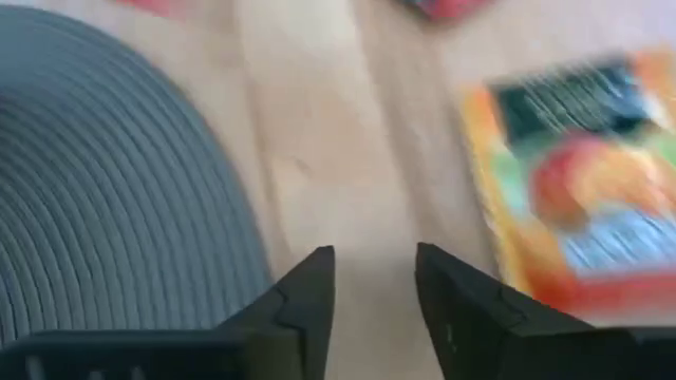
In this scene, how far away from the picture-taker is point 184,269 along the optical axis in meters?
0.118

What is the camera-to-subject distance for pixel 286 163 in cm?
12.2

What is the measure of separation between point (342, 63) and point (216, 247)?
81 millimetres

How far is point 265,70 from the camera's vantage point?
5.25 inches

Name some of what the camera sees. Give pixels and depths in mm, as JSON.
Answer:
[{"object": "mat", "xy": [106, 201], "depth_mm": 129}, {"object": "orange sachet", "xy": [576, 179], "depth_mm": 102}]

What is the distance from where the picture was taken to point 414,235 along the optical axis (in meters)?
0.109

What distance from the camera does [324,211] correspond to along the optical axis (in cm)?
11.6

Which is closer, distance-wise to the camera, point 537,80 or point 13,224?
point 537,80

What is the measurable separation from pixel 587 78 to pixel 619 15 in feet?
0.097

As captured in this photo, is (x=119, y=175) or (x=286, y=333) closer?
(x=286, y=333)

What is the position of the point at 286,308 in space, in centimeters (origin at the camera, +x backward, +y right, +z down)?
(-6.5, -1.0, 2.2)

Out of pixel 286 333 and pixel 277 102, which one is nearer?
pixel 286 333

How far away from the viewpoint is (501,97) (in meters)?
0.112

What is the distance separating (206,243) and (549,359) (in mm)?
105

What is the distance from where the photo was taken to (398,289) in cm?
10.6

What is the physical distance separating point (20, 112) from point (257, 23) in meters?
0.110

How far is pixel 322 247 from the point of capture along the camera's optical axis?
0.102 meters

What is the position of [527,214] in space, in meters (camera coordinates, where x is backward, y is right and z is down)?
(-0.102, 0.056, 0.006)
